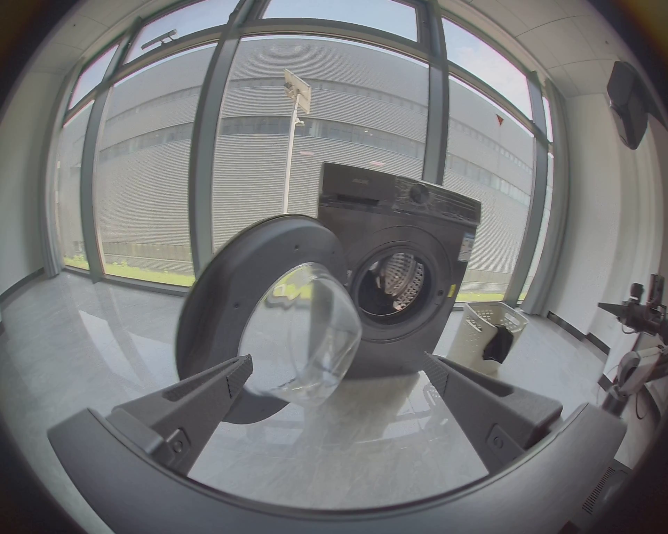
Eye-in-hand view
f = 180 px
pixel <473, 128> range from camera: 97 centimetres
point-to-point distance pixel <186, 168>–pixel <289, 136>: 67 centimetres
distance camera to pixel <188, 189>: 83 centimetres
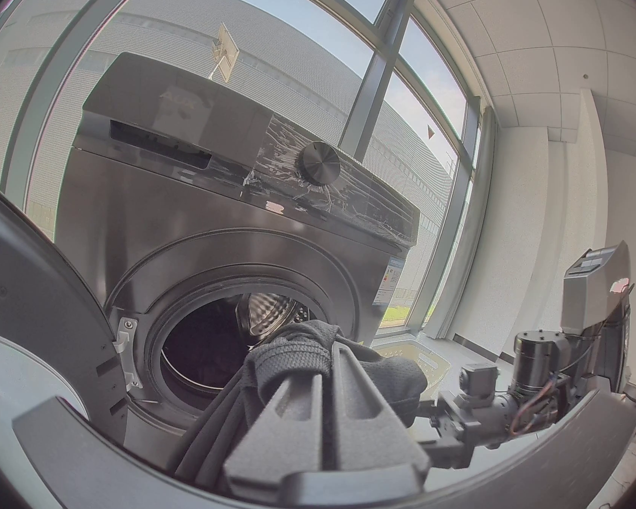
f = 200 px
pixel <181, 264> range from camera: 20 centimetres
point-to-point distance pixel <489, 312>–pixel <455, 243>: 87 centimetres
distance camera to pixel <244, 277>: 25 centimetres
